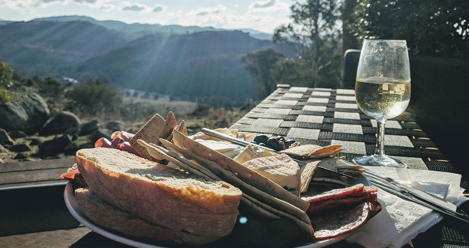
max dimension of the wine glass @ column 382, row 91 = 16.6 cm
required jaw opening for the wine glass @ column 382, row 91 = 7.2 cm
the cracker @ column 239, row 181 vs the wine glass @ column 382, row 91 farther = the wine glass
the crusty bread loaf @ column 161, row 191 z-depth = 40.4 cm
